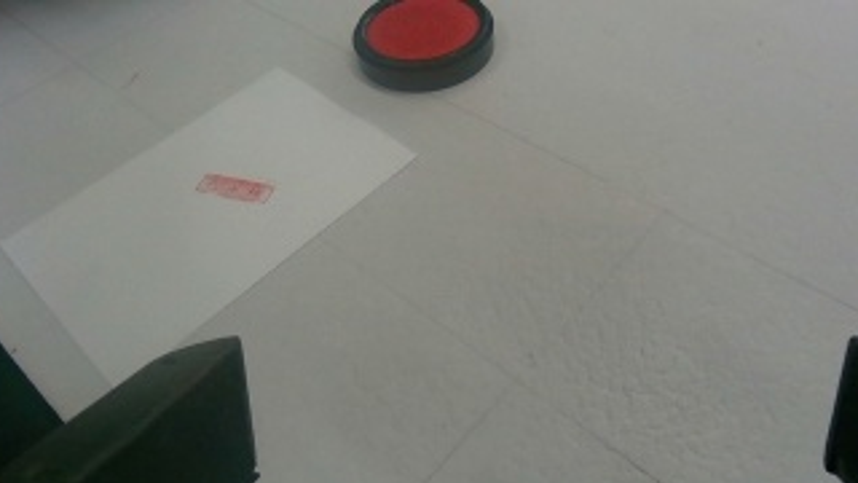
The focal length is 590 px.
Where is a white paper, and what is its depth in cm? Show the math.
Location: (151, 248)
Edge pixels: (56, 315), (359, 121)
Size in pixels = sqrt((359 - 56)^2 + (315 - 121)^2) = 360 px
Real size: about 14.7 cm
Distance from the camera = focal length * real size / size in pixels = 590 * 14.7 / 360 = 24.1 cm
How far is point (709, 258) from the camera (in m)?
0.213
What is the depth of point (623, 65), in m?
0.275
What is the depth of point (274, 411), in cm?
19.4
